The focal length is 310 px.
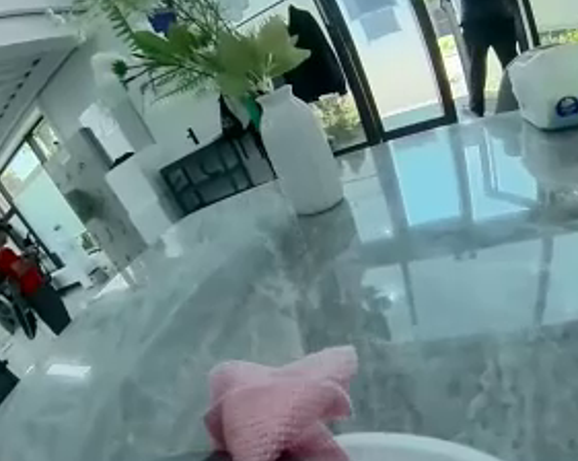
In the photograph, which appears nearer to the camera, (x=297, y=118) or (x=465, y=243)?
(x=465, y=243)

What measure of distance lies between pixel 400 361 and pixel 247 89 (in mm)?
270

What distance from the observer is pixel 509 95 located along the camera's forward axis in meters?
0.54

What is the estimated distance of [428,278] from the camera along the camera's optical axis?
0.583ft

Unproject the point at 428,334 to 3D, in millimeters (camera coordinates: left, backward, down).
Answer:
(-71, -142, 49)

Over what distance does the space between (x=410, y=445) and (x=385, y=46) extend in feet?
10.48

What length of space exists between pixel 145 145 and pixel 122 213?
0.75 m

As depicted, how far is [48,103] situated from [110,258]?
2022 mm

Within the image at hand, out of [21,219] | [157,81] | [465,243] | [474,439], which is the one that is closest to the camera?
[474,439]

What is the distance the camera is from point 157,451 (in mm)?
129

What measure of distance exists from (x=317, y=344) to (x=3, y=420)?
346 millimetres

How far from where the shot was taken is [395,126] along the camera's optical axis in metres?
2.94

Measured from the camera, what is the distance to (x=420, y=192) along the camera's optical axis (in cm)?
28.0

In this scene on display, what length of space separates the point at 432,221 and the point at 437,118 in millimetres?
3071

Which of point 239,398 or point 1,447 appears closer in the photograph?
point 239,398

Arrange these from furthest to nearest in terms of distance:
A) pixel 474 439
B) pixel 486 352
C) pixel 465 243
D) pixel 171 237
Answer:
pixel 171 237
pixel 465 243
pixel 486 352
pixel 474 439

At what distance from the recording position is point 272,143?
1.023 ft

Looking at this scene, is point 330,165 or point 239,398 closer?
point 239,398

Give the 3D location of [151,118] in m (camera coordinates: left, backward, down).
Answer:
(1.337, -2.913, -1.165)

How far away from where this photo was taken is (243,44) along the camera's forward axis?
0.892ft

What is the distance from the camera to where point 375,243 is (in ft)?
0.77

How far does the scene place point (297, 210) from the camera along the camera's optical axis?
13.32 inches

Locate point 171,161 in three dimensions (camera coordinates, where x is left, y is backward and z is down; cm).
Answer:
(118.0, -306.7, -73.8)
